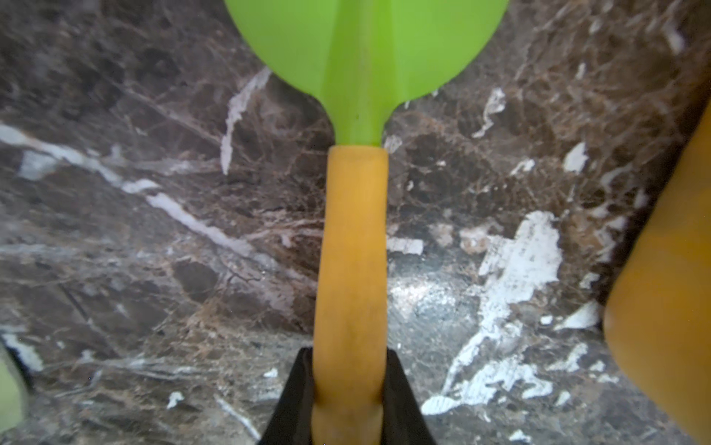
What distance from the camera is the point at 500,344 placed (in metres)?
0.113

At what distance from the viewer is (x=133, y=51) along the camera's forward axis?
7.3 centimetres

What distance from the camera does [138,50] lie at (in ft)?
0.240

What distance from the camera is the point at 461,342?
4.39 inches

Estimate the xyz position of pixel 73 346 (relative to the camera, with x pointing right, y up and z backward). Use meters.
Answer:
(-0.114, -0.049, -0.103)

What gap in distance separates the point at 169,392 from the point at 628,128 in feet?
0.682

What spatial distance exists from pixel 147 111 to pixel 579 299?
17.8 cm

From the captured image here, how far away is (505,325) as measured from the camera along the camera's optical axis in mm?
110

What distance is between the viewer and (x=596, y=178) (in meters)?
0.091

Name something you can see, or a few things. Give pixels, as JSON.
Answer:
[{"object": "green shovel", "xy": [350, 239]}]

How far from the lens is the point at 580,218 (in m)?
0.096

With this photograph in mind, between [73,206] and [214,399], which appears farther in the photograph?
[214,399]

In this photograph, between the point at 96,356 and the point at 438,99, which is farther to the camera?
the point at 96,356

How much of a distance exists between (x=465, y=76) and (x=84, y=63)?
0.380 ft

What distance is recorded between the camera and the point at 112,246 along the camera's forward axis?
0.091 meters

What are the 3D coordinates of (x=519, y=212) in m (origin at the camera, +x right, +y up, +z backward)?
(0.065, 0.003, -0.094)

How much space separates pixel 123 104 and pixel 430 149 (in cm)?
9.9
